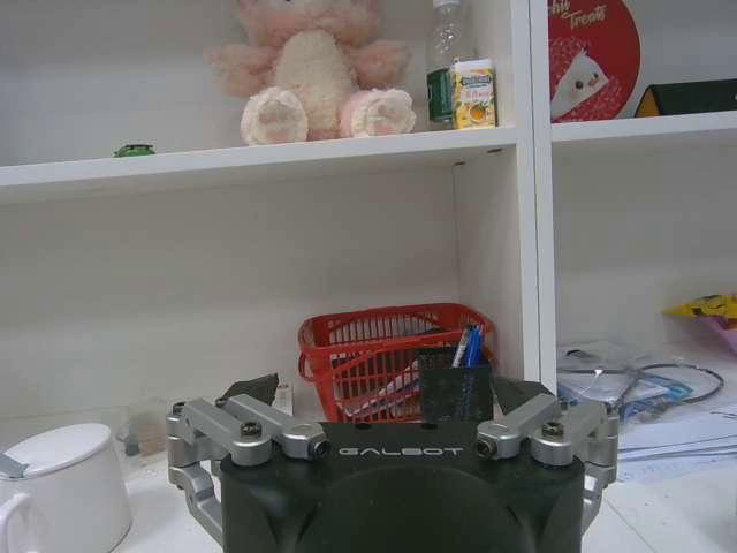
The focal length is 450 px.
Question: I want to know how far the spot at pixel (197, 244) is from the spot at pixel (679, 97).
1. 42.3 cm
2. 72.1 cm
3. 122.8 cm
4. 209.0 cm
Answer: 2. 72.1 cm

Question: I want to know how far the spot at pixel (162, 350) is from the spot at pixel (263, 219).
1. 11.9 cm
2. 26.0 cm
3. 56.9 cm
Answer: 2. 26.0 cm

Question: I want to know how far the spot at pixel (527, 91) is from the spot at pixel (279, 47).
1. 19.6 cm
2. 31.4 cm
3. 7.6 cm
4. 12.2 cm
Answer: 2. 31.4 cm

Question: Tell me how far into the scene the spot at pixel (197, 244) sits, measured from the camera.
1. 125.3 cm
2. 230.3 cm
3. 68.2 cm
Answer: 3. 68.2 cm

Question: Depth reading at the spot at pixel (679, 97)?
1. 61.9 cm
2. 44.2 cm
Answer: 1. 61.9 cm

